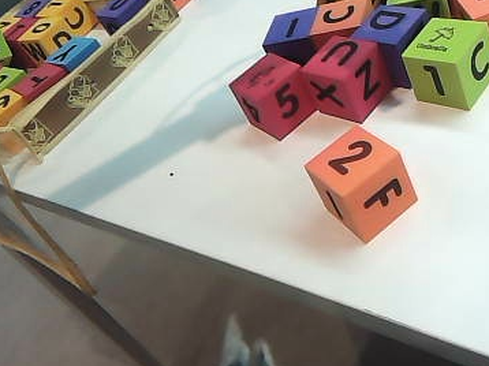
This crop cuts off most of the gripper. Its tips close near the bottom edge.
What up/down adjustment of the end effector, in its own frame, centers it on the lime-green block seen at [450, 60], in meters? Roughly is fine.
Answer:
0.13 down
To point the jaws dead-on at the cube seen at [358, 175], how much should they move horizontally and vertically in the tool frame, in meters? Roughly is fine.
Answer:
0.04 right; 0.17 down
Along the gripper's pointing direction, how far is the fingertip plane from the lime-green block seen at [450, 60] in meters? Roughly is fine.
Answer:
0.36
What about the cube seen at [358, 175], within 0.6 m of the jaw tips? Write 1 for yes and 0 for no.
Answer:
1
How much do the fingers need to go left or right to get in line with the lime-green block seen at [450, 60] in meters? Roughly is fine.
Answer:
0.11 right
